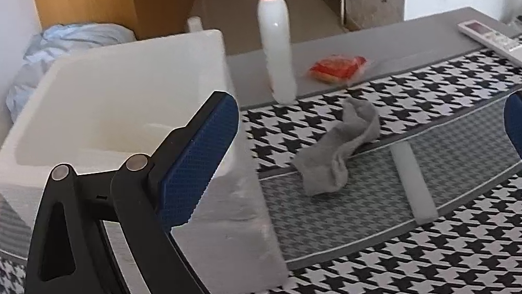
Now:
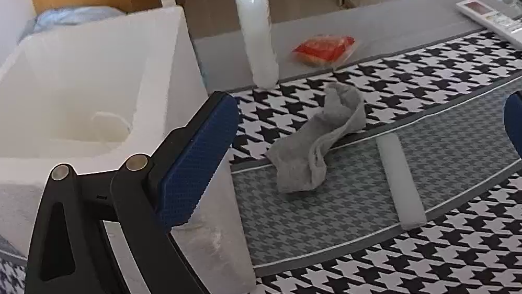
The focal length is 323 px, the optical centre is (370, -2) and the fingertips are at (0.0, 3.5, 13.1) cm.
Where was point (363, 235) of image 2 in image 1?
[382, 230]
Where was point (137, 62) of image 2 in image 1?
[177, 80]
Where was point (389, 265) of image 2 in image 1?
[406, 255]
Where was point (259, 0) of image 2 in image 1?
[282, 23]
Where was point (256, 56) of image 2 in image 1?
[277, 75]
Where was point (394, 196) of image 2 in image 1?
[408, 196]
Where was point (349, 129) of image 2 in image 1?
[366, 138]
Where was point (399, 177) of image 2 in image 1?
[412, 180]
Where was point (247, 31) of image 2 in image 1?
[269, 51]
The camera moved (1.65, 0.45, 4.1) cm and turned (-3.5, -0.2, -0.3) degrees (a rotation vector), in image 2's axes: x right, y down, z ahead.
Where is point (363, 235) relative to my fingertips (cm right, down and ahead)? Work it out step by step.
In image 1: (382, 230)
Lens distortion: noticeable, but triangulation still works here
Without the rotation = (382, 230) rotated by (3.5, 0.2, 0.3) degrees = (382, 201)
Shift in y = 201 - 235 = -34 px
Pixels from centre = 201 - (-2) = 203 px
Depth = (focal length * move down - pixels from centre * move ahead) / shift = (323 * 0.45 - 203 * 4.1) / (-34) = (145.35 - 832.3) / (-34) = -686.95 / (-34) = 20.2 cm
Right of the camera ~ -0.5 cm
Down from the camera ~ 18.4 cm
From the fingertips = (right, down, depth) - fingertips = (-0.5, 18.4, 20.2) - (0.0, 3.5, 13.1) = (-0.5, 14.9, 7.1) cm
Between the fingers? no
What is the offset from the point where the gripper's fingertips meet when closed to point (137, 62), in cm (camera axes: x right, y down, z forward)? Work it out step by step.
In image 1: (177, 80)
Lens distortion: too large to triangulate
Depth by eye ~ 20.6 cm
Right of the camera ~ -18.7 cm
Down from the camera ~ 5.1 cm
From the fingertips = (right, down, depth) - fingertips = (-18.7, 5.1, 20.6) - (0.0, 3.5, 13.1) = (-18.7, 1.6, 7.5) cm
Between the fingers? no
